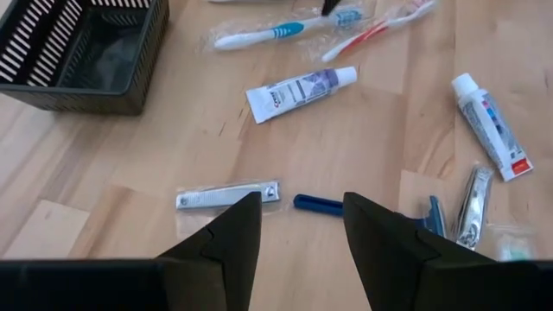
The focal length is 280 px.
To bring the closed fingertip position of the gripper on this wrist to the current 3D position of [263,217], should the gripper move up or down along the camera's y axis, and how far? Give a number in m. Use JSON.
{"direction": "down", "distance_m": 0.027}

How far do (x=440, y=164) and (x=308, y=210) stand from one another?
0.408ft

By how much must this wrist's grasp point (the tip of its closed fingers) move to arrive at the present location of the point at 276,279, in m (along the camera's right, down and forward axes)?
(-0.012, 0.068, 0.091)

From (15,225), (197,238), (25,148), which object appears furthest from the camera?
(25,148)

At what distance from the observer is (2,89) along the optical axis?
0.672ft

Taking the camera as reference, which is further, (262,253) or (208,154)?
(208,154)

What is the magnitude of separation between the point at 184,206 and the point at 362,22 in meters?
0.27

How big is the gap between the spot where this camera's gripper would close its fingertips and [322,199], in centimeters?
11.3

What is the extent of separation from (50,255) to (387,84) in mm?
316

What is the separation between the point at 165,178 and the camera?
22.6 centimetres

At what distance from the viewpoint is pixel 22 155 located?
0.23 m

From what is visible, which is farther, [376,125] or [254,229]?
[376,125]

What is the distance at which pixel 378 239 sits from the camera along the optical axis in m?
0.08

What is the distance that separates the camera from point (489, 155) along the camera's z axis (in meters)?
0.25

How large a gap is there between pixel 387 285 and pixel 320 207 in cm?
14.3

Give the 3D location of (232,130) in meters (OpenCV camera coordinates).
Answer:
(-0.040, -0.025, 0.246)

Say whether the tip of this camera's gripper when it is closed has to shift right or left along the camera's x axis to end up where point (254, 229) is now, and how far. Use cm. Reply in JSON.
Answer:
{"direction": "left", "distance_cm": 1.8}

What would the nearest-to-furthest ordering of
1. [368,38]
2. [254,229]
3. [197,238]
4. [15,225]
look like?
[197,238], [254,229], [15,225], [368,38]

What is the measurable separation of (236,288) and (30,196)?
0.23 meters

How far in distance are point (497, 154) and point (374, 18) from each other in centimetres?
18.7

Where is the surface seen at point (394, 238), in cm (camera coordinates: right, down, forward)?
(2.8, 2.0, 6.8)

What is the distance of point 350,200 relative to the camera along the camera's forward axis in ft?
0.32

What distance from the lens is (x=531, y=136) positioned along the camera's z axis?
0.848 feet

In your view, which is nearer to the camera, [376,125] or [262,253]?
[262,253]

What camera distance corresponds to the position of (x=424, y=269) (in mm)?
56

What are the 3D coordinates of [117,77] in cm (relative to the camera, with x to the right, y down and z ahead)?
(-15.2, -7.6, 26.1)

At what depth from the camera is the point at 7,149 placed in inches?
9.05
